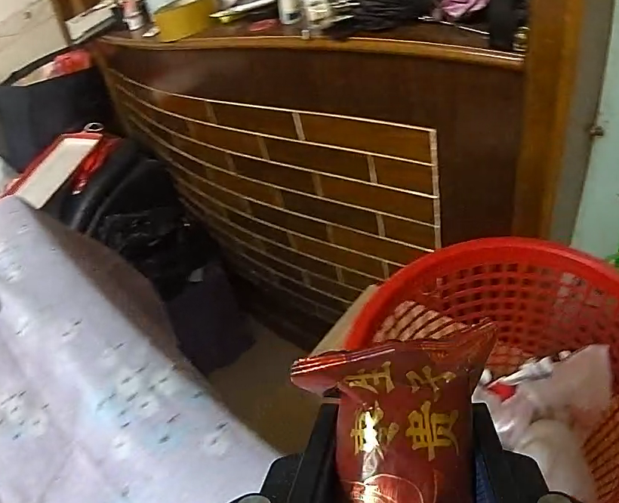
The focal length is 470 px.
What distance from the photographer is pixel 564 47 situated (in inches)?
13.60

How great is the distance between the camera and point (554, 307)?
0.298 m

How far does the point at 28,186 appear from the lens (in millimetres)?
1045

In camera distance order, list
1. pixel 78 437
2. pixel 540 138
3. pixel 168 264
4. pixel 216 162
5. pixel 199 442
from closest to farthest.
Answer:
1. pixel 199 442
2. pixel 78 437
3. pixel 540 138
4. pixel 216 162
5. pixel 168 264

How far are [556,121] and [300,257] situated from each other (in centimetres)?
58.1

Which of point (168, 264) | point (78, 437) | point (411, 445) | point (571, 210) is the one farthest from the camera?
point (168, 264)

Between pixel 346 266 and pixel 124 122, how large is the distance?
0.856 metres

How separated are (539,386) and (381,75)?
14.80 inches

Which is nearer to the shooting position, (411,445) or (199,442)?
(411,445)

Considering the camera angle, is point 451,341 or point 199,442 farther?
point 199,442

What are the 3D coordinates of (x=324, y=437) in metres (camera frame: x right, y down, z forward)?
(0.002, 0.040, 0.096)

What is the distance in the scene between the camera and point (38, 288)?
440 mm

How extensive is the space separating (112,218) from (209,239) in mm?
248

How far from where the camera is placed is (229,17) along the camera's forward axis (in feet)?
2.109

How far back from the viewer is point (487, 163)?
0.503m

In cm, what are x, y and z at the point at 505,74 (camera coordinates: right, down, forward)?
(18.5, -18.1, 40.8)

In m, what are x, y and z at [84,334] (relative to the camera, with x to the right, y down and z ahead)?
(-0.204, 0.067, 0.375)

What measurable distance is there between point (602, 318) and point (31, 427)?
457mm

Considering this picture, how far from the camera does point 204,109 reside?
763 mm

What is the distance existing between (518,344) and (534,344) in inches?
0.57

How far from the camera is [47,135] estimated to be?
1.149m

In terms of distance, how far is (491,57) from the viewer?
1.323 ft

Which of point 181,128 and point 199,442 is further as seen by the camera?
point 181,128
